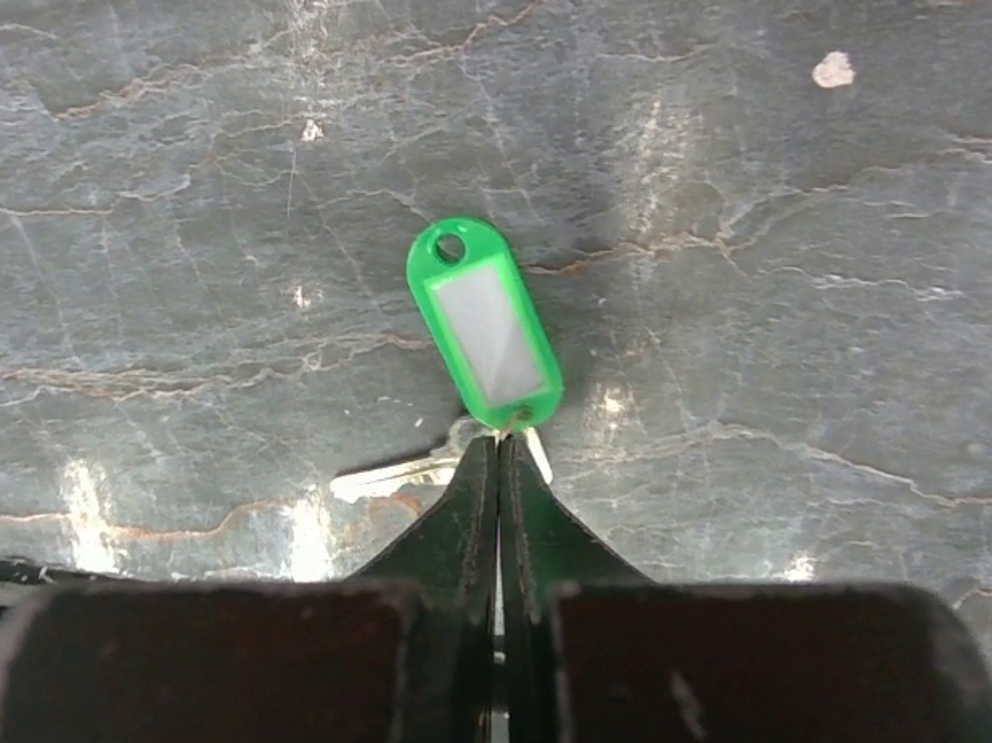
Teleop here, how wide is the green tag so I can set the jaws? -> 0.8 inches.
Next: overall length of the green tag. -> 1.9 inches.
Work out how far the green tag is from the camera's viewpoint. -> 5.5 inches.
